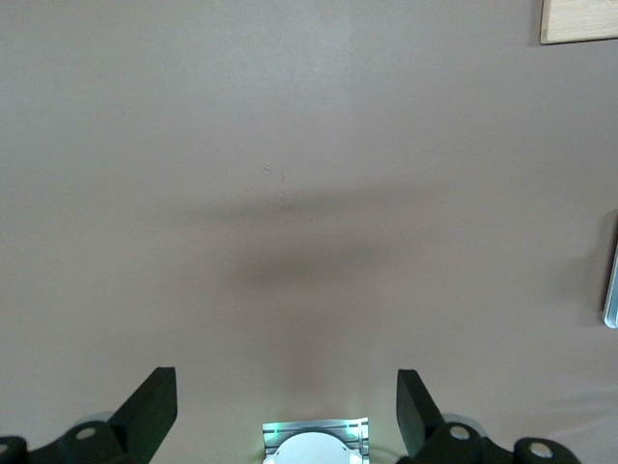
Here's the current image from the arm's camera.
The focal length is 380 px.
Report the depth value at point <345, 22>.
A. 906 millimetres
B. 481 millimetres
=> B
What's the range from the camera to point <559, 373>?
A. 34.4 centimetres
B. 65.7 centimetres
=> B
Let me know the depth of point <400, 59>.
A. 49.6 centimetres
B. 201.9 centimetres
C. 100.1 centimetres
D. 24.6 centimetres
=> A
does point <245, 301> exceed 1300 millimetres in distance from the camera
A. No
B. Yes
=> A
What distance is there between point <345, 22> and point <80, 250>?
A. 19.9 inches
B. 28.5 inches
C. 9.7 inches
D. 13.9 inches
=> A
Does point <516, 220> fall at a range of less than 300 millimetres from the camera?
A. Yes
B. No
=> B
